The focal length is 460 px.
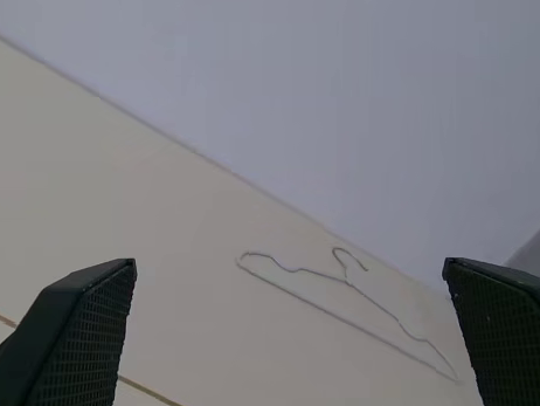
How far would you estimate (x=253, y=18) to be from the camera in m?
0.588

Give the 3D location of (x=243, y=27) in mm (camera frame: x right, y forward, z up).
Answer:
(-34, 592, 223)

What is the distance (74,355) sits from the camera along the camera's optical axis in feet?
0.217

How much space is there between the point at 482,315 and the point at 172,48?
58.0cm

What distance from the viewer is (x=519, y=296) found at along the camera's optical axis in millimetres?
76

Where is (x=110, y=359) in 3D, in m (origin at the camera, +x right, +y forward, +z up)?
(-0.030, 0.083, -0.030)

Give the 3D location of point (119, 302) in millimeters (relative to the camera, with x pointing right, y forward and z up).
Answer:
(-30, 90, -20)

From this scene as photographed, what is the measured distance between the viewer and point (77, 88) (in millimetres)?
600

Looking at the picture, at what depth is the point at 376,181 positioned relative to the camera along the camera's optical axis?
26.91 inches

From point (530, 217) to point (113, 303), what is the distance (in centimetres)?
78.1

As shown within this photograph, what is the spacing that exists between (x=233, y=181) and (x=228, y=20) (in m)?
0.209

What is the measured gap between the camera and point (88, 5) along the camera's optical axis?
1.871 feet

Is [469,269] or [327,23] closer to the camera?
[469,269]

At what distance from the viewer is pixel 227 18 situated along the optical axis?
0.587m

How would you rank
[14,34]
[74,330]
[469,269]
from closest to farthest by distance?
1. [74,330]
2. [469,269]
3. [14,34]

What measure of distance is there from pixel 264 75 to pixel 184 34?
11.6 centimetres

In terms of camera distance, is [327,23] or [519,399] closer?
[519,399]

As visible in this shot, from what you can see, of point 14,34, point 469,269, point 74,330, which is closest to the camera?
point 74,330

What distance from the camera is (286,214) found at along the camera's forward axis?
0.653 metres

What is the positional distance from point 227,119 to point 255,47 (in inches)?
4.01

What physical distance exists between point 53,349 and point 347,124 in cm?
61.6

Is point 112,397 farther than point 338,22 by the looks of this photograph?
No

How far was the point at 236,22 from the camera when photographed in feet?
1.933
